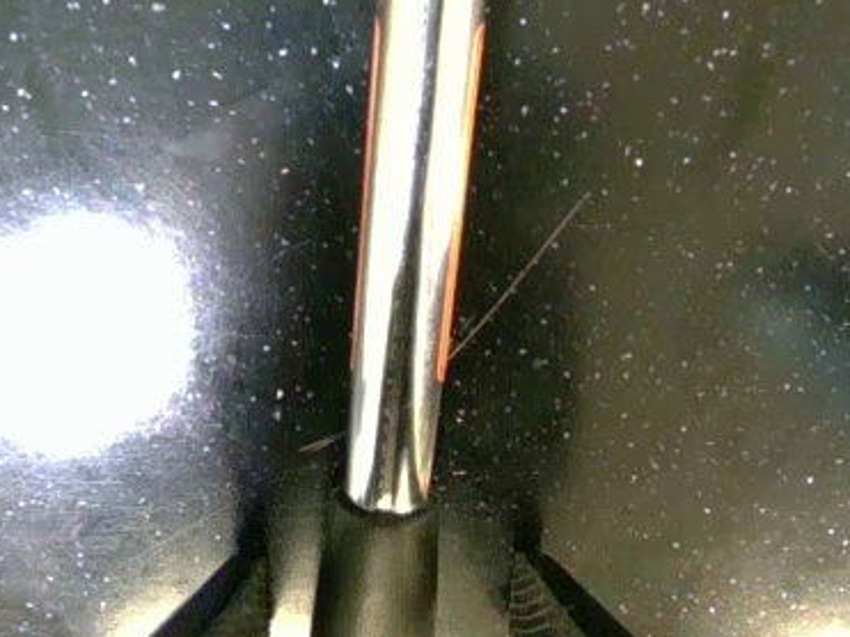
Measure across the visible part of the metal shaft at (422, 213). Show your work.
Physical size ≈ 1.0 cm
Opposite edges: (363, 209), (461, 217)
Apparent size = √((461 - 363)² + (217 - 209)²) = 98 px
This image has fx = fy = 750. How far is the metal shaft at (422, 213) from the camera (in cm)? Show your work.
Distance from the camera = focal length × physical size / apparent size = 750 × 1.0 / 98 = 7.7 cm
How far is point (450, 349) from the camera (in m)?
0.088
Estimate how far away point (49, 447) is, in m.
0.092
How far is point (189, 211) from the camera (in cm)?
8.3
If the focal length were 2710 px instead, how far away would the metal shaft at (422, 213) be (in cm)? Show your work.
Distance from the camera = focal length × physical size / apparent size = 2710 × 1.0 / 98 = 27.7 cm
